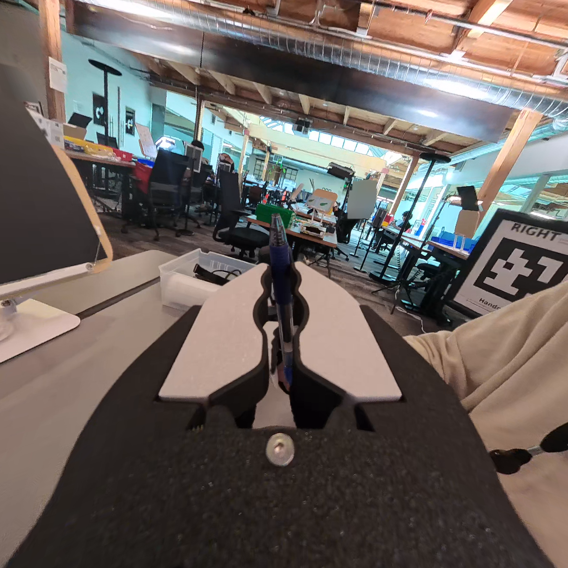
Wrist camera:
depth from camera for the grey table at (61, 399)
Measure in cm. I'd estimate 33.0 centimeters.
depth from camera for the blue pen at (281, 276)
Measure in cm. I'd estimate 13.1 centimeters.
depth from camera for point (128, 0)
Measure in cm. I'd estimate 323.5 centimeters.
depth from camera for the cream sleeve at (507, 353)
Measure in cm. I'd estimate 38.9 centimeters.
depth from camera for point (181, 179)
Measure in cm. I'd estimate 300.4 centimeters.
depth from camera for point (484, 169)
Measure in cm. I'd estimate 470.2 centimeters.
